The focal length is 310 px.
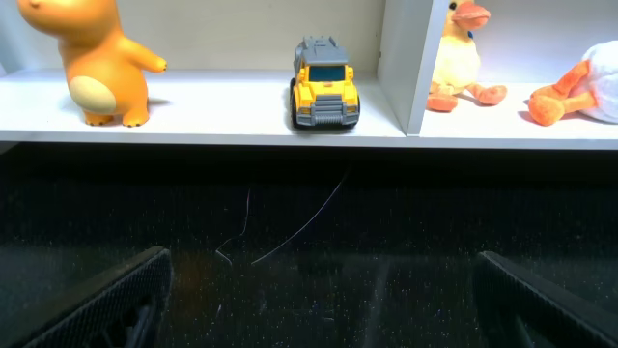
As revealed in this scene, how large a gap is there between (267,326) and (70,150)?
0.408 metres

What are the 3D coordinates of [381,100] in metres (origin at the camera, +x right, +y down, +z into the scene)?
(0.092, -0.086, 0.360)

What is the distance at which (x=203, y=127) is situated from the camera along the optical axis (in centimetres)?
30.9

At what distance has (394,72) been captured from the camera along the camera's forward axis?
33.9 centimetres

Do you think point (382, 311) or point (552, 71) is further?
point (552, 71)

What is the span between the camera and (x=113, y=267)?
11.17 inches

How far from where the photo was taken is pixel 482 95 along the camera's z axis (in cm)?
34.2

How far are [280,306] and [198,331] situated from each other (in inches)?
2.52

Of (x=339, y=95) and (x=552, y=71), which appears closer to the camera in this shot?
(x=339, y=95)

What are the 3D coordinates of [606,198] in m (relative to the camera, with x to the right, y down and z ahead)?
(0.360, 0.028, 0.367)

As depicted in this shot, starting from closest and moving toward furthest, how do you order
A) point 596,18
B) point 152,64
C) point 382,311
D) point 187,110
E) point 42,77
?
point 382,311 → point 152,64 → point 187,110 → point 596,18 → point 42,77

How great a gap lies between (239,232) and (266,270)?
2.24 inches

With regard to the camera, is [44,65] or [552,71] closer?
[552,71]

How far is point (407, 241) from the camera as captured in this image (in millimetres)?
311

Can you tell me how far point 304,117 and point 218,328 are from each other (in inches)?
7.15

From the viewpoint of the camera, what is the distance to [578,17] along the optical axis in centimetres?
38.1

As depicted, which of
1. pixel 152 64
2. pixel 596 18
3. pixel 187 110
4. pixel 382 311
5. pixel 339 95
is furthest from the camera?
pixel 596 18

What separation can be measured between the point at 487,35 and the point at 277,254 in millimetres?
377

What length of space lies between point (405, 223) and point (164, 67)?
0.954 ft

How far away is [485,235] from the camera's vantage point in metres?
0.318

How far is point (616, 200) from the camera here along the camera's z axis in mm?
365

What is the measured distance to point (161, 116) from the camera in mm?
329

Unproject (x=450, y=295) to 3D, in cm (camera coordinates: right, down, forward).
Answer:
(12.4, 10.0, 25.9)
